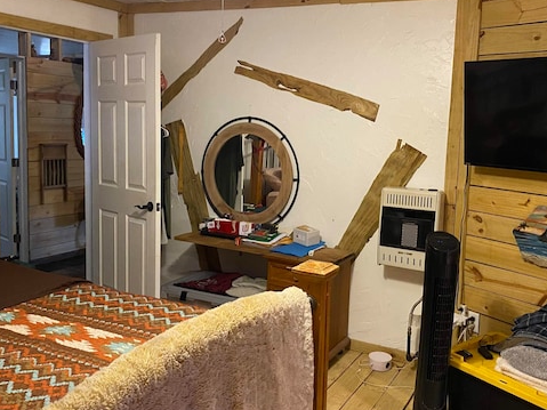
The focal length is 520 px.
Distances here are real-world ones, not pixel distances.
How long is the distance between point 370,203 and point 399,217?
0.29 m

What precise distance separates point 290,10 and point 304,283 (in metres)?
2.26

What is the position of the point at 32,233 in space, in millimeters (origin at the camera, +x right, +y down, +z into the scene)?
(-2367, 277, 5249)

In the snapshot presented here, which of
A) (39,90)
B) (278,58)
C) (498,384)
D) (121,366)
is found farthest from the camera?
(39,90)

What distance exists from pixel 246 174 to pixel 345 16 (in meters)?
1.28

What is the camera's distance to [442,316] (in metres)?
2.45

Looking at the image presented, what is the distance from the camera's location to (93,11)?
386cm

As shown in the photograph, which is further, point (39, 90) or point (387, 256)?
point (39, 90)

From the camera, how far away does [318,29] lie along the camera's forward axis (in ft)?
11.2

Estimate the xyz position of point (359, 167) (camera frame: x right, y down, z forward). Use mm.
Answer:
(557, -245, 3379)

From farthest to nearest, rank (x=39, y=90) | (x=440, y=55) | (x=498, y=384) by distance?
(x=39, y=90), (x=440, y=55), (x=498, y=384)

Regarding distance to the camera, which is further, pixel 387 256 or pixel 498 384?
pixel 387 256

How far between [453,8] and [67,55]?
3.98m

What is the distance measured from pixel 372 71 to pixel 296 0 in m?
0.73

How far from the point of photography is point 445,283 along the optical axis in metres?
2.41

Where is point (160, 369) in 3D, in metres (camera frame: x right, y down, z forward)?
(-0.25, 0.36, 1.18)

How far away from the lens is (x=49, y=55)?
5.21m

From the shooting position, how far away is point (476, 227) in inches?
116

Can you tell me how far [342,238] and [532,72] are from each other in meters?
1.56

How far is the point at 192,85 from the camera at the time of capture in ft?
13.1

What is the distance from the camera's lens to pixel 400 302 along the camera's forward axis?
10.9ft

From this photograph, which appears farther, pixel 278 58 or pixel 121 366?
pixel 278 58

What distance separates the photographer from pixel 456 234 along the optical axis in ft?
9.94
